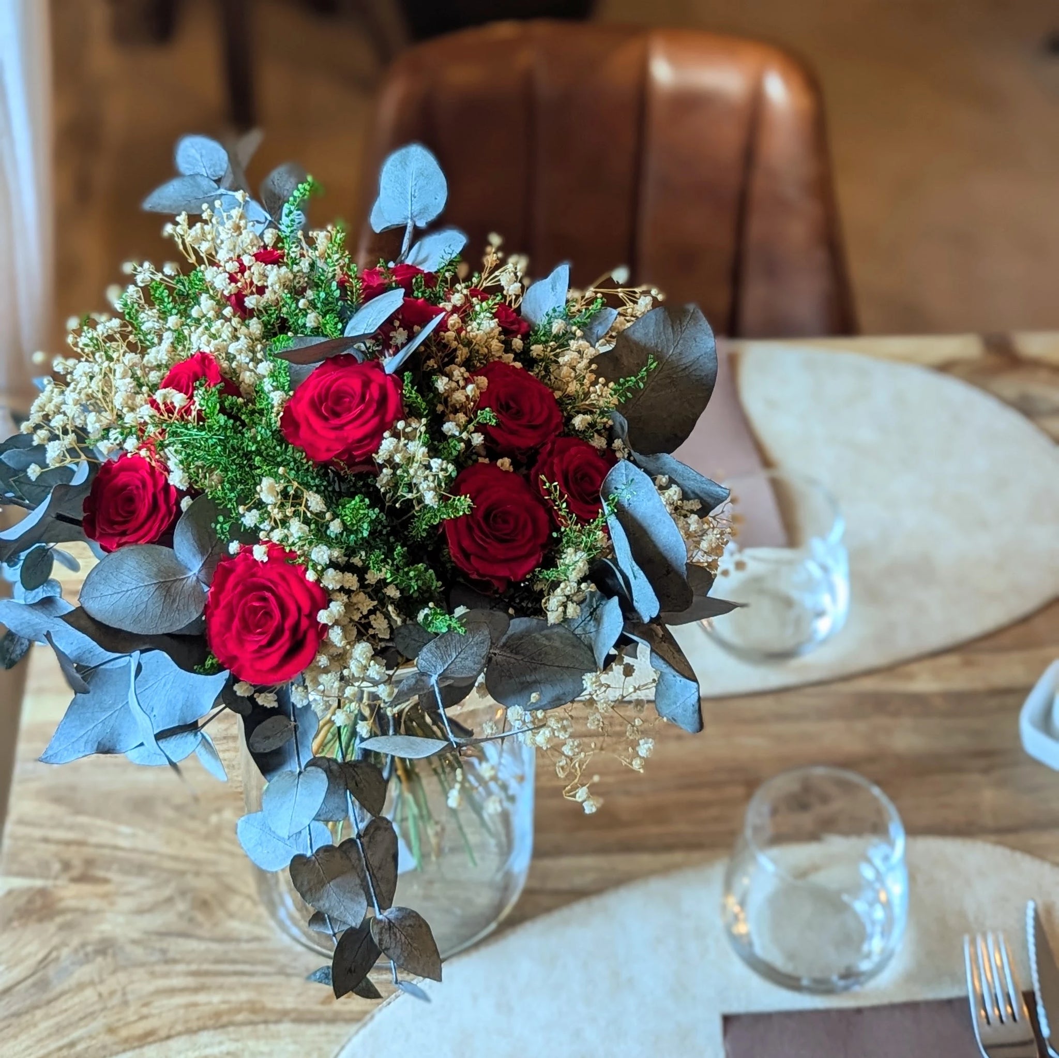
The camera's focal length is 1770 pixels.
Q: If I'm looking through this camera, how far away is the silver-green eucalyptus leaf seen at (666, 376)? Report lengths in cm. A rough figure will do. Tell me briefly.
A: 77 centimeters, roughly.
Q: Can you measure the round glass vase seen at (437, 838) to the red rose seen at (263, 616)? Report lengths in cm. A rough figure will do. Tell me briefly.
A: About 25 centimeters apart.
Q: Work out which of the empty water glass seen at (817, 881) and point (349, 414) is closer to the camera. Tell me briefly.
A: The nearer one is point (349, 414).
Q: In terms of distance from the camera, does the round glass vase seen at (437, 838) exceed the red rose seen at (263, 616)?
A: Yes
Q: camera distance: point (701, 201) less than the eucalyptus leaf seen at (648, 534)?
A: No
Q: Point (429, 487) — depth? Report lengths in cm. A rough figure will do. Tell me briefly.
A: 71 centimeters or so.
Q: What's the camera depth reading for point (867, 378)? Report lengths in cm. A rough figure will do. Tell me briefly.
A: 121 centimeters from the camera.
